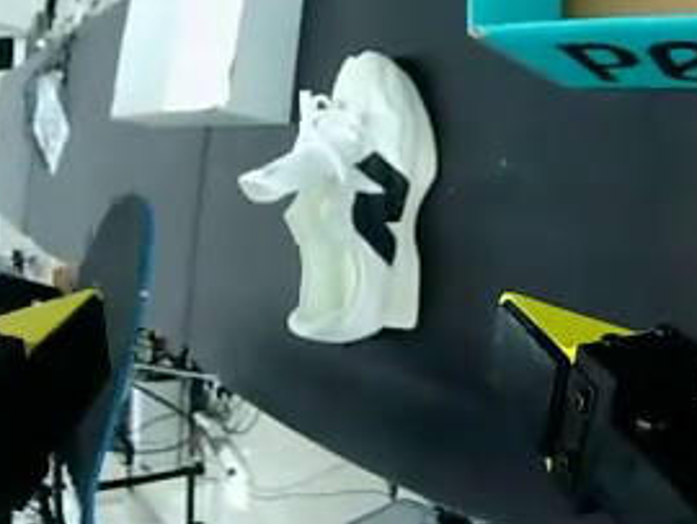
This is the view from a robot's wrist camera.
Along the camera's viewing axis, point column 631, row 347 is 8 cm out.
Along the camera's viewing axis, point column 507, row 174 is 48 cm out.
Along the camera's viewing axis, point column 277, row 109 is 66 cm out.
